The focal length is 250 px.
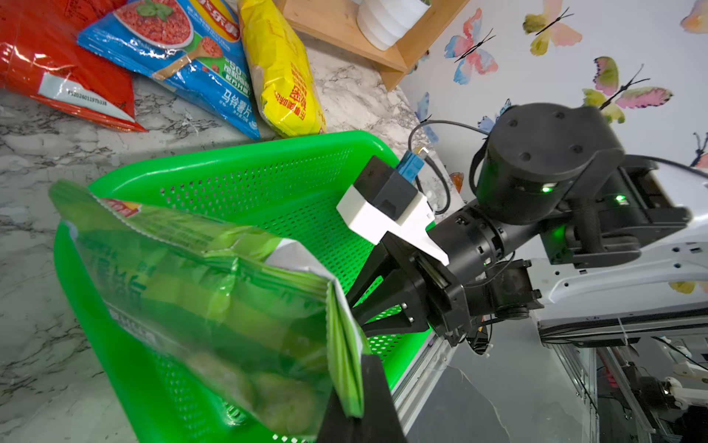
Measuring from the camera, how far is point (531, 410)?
534 millimetres

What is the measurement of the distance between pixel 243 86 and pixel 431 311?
32.9 centimetres

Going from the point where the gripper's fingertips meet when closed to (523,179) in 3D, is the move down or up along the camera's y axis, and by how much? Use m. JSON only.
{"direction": "up", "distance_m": 0.075}

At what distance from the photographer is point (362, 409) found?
6.3cm

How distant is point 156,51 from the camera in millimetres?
246

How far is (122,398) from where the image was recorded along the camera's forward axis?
14.2 cm

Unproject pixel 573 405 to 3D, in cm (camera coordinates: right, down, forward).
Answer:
(57.6, 44.8, 65.9)

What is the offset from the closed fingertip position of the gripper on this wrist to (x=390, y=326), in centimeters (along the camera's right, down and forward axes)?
(2.7, 2.6, 10.5)

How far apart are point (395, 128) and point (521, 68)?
1.062 ft

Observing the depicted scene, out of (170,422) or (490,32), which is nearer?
(170,422)

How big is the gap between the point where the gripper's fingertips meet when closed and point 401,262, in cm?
11.1

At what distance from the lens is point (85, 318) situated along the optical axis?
0.14 metres

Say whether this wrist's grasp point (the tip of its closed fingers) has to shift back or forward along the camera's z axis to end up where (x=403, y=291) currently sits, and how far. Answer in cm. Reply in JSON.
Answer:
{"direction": "forward", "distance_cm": 9.0}

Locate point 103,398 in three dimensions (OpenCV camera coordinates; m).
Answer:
(-0.202, 0.129, 0.197)

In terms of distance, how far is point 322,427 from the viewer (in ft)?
0.20

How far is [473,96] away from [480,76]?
0.149 ft

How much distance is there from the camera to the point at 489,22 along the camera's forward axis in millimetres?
611

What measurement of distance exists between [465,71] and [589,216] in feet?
2.14

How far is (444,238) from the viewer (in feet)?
0.66

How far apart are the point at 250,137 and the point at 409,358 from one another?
330 millimetres

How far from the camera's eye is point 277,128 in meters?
0.32

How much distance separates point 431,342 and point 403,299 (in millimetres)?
294

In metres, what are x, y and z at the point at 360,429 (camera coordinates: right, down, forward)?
(0.001, 0.047, 0.061)

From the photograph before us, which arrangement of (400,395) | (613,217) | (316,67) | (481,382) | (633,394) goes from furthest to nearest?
(633,394) > (316,67) > (481,382) > (400,395) > (613,217)

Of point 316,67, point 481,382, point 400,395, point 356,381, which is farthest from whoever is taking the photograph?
point 316,67

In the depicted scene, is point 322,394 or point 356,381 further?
point 322,394
